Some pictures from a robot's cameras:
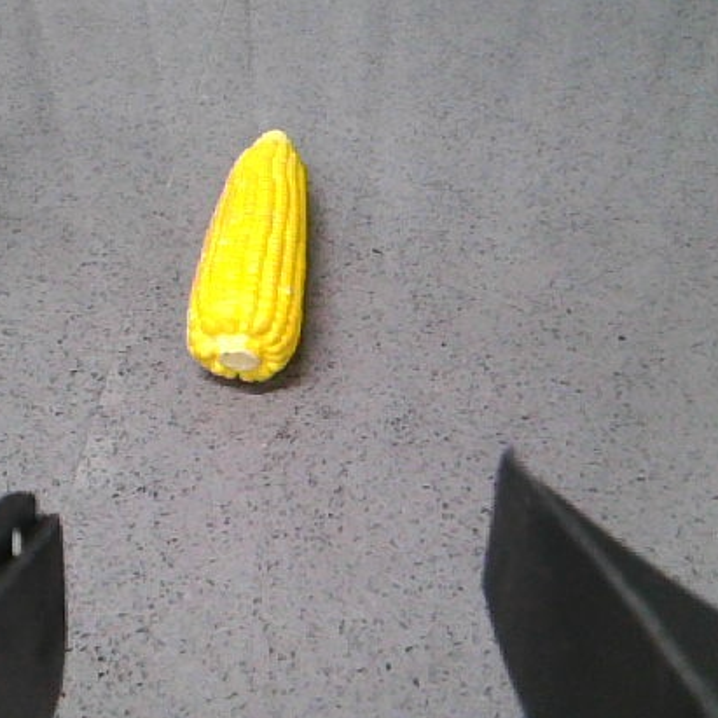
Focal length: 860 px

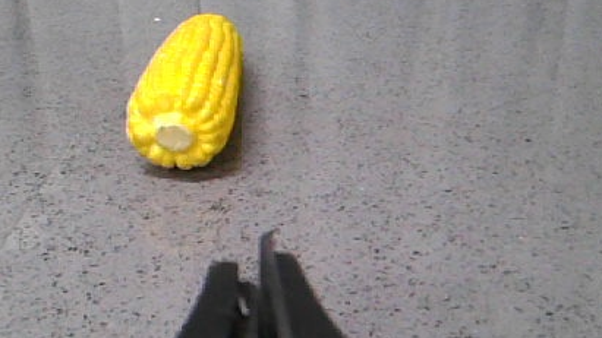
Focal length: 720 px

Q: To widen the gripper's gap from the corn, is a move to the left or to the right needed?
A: right
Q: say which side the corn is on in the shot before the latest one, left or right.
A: left
